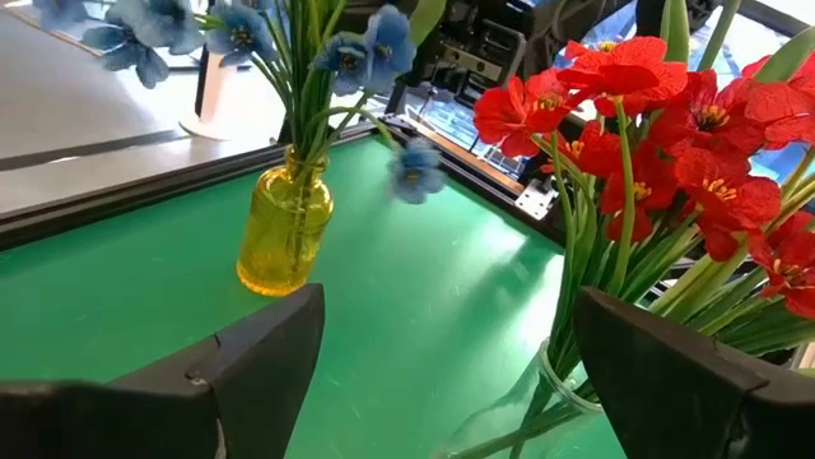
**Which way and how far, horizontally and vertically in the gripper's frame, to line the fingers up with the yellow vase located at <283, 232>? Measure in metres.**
left by 0.112 metres, then down by 0.054 metres

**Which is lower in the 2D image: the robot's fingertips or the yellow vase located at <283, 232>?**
the robot's fingertips

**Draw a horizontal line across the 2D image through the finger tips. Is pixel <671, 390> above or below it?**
below

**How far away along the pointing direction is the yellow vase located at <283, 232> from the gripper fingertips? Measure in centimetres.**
21.0 centimetres

